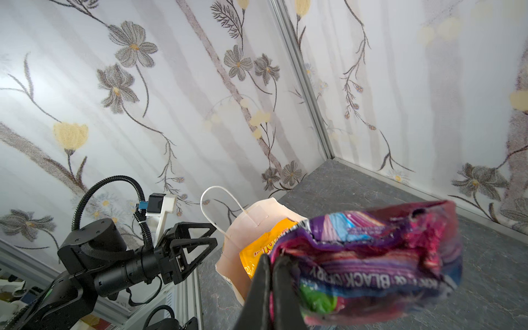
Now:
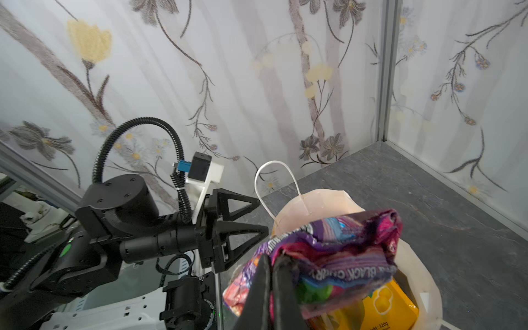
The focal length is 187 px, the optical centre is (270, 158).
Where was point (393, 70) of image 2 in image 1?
[316, 104]
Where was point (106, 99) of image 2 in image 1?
[84, 175]
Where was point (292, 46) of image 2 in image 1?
[232, 105]
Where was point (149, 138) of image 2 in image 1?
[124, 200]
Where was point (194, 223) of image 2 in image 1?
[154, 247]
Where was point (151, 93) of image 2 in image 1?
[123, 163]
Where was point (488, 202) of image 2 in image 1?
[410, 184]
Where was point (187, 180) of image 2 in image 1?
[147, 214]
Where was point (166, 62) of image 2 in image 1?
[133, 136]
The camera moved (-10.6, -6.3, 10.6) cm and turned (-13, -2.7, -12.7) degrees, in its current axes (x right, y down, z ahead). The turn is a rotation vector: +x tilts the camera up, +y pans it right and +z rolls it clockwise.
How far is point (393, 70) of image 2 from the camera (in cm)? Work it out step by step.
Same point in image 1: (316, 104)
Lens distortion: small
With the camera's turn undone = (316, 104) rotated by (13, 2.7, 12.7) degrees = (347, 67)
Parallax in x = 347 − 393 = -46 px
Pixels from centre = 347 − 270 = 77 px
Depth = (focal length × move right − pixels from centre × move ahead) / parallax = (187 × (-10.6) − 77 × 10.6) / (-46) = (-1982.2 − 816.2) / (-46) = -2798.4 / (-46) = 60.8 cm
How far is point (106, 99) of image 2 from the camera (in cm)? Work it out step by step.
Same point in image 1: (84, 175)
Lens distortion: small
With the camera's turn undone = (84, 175) rotated by (13, 2.7, 12.7) degrees = (101, 93)
Parallax in y = 93 − 99 = -6 px, too small to triangulate
Estimated depth ≈ 44.9 cm
